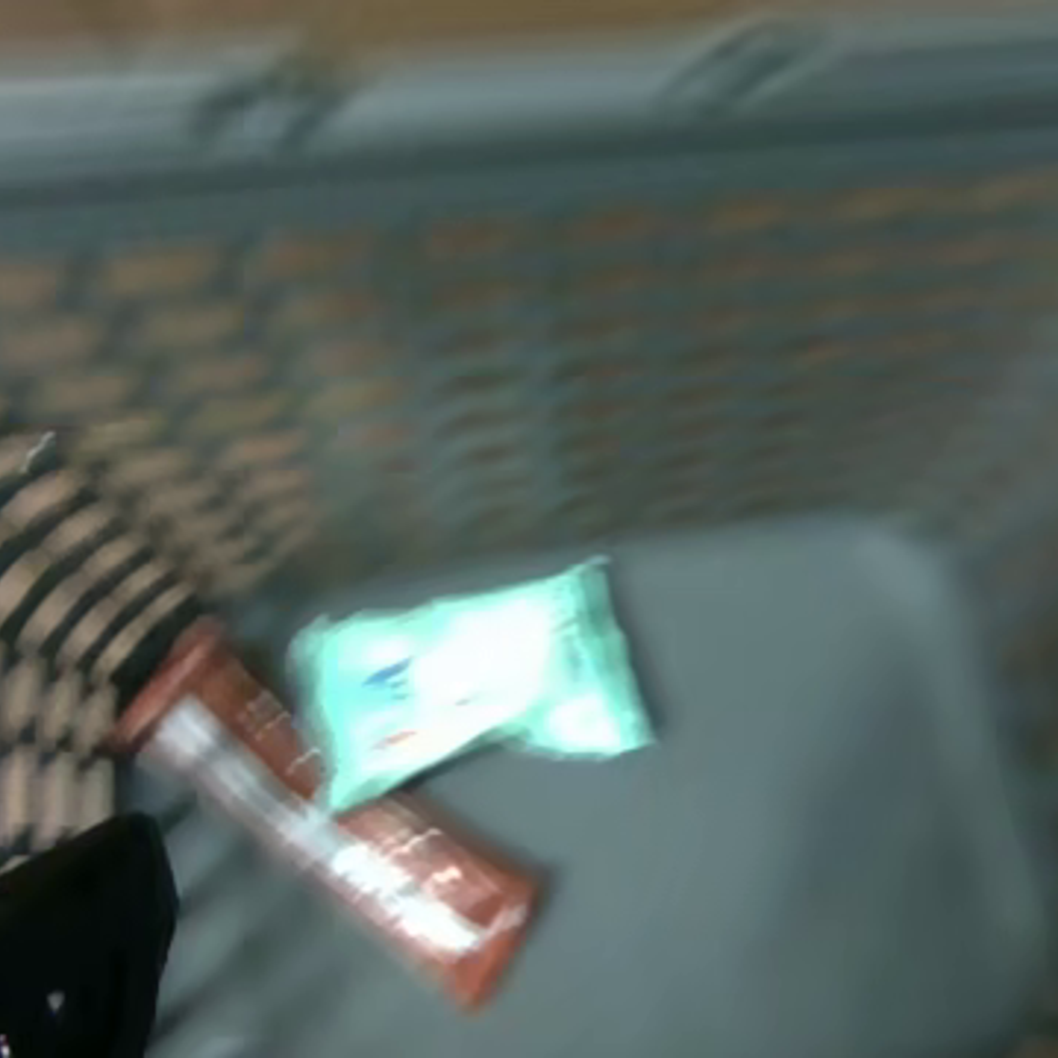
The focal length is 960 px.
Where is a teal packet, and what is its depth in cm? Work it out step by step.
Position in the image: (459, 674)
Edge pixels: (306, 722), (627, 652)
Span in pixels = sqrt((627 - 306)**2 + (722 - 652)**2) = 329 px
Physical span ~ 13.3 cm
Distance = focal length * physical span / span in pixels = 960 * 13.3 / 329 = 38.8 cm
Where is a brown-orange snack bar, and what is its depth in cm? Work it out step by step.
Position in the image: (439, 894)
Edge pixels: (155, 676), (515, 950)
Span in pixels = sqrt((515 - 155)**2 + (950 - 676)**2) = 452 px
Physical span ~ 17.6 cm
Distance = focal length * physical span / span in pixels = 960 * 17.6 / 452 = 37.4 cm
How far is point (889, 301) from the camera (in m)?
0.28
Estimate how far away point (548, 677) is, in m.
0.39
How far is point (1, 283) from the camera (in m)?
0.20
